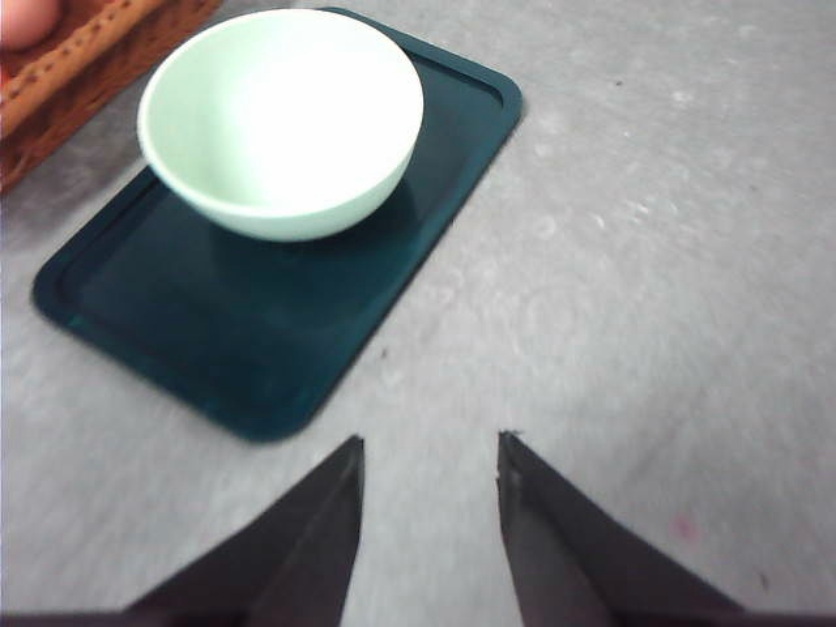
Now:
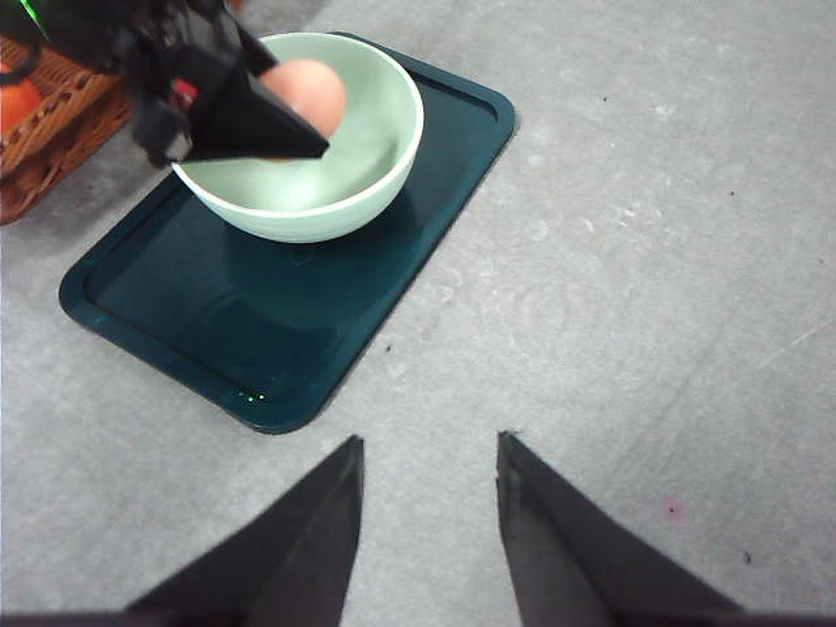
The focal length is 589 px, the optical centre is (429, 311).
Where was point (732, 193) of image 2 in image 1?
[753, 188]
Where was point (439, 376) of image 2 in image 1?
[438, 385]
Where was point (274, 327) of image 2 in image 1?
[263, 330]
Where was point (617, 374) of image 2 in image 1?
[628, 383]
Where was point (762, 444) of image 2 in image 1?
[781, 461]
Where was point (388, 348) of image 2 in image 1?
[384, 353]
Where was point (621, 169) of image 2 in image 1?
[635, 160]
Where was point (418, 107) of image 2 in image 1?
[417, 92]
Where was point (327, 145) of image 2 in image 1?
moved
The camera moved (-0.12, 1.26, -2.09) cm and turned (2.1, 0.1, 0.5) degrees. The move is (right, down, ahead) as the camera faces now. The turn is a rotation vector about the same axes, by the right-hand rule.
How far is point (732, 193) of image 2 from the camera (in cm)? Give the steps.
In image 1: (753, 188)
Lens distortion: small
Without the rotation = (753, 188) rotated by (-2.1, -0.1, -0.5) degrees = (748, 208)
Parallax in x = 748 - 732 = 16 px
Pixels from centre = 748 - 429 = 319 px
Depth = (focal length * move right - pixels from centre * move ahead) / parallax = (589 * (-0.12) - 319 * (-2.09)) / 16 = (-70.68 - (-666.71)) / 16 = 596.03 / 16 = 37.3 cm
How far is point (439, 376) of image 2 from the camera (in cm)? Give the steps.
In image 1: (438, 385)
Lens distortion: small
Without the rotation = (438, 385) rotated by (-2.1, -0.1, -0.5) degrees = (438, 407)
Parallax in y = 407 - 376 = 31 px
Pixels from centre = 407 - 311 = 96 px
Depth = (focal length * move down - pixels from centre * move ahead) / parallax = (589 * 1.26 - 96 * (-2.09)) / 31 = (742.14 - (-200.64)) / 31 = 942.78 / 31 = 30.4 cm
